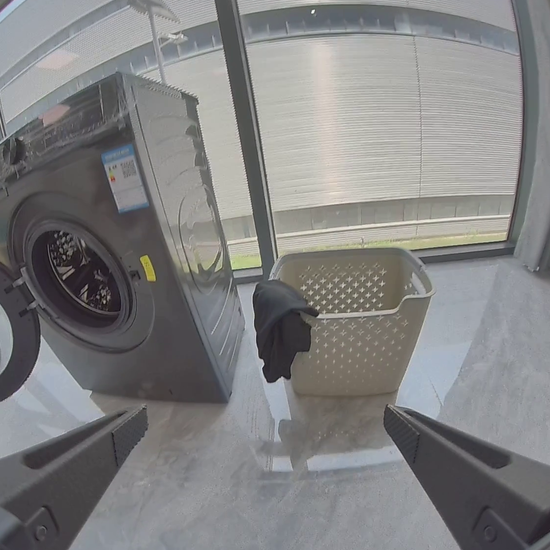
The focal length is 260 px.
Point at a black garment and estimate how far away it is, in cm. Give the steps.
Location: (282, 333)
Endpoints: (256, 332), (310, 328)
Span in the image = sqrt((310 - 256)^2 + (332 - 328)^2) = 54 px
Real span: about 11.3 cm
Distance = focal length * real span / span in the image = 260 * 11.3 / 54 = 54.4 cm
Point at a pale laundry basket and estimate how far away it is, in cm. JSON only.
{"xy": [371, 297], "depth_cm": 74.7}
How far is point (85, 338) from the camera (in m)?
0.636
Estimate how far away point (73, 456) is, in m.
0.055
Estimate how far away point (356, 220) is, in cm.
119.5
